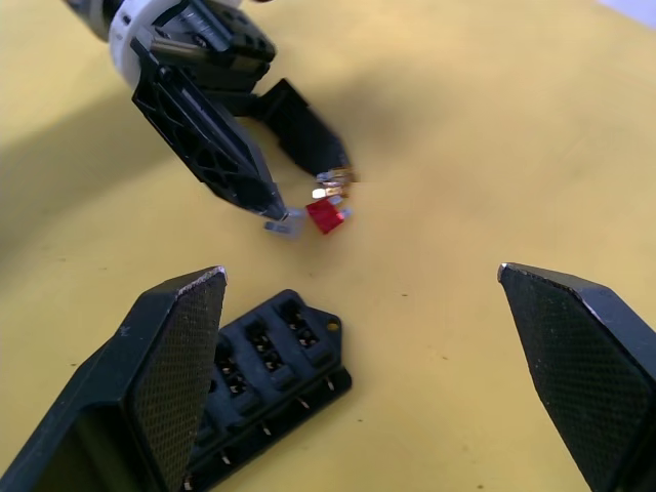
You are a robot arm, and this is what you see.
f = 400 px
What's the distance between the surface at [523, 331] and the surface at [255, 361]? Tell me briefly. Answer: Around 9.9 cm, point to point.
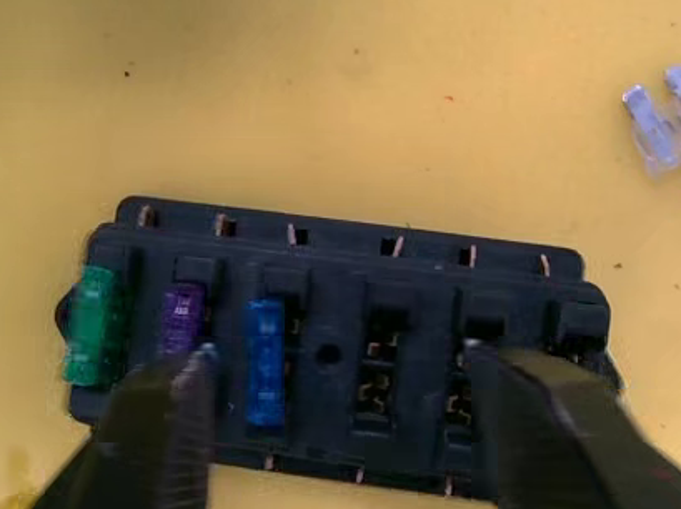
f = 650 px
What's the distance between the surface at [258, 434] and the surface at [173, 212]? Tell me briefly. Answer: Around 4.7 cm, point to point.
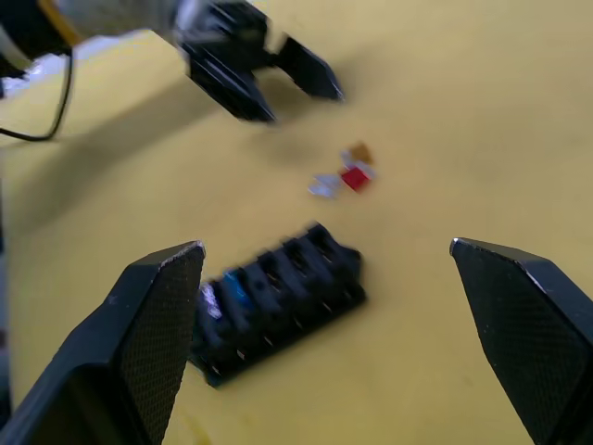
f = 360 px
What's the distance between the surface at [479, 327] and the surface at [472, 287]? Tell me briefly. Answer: Around 1.0 cm, point to point.
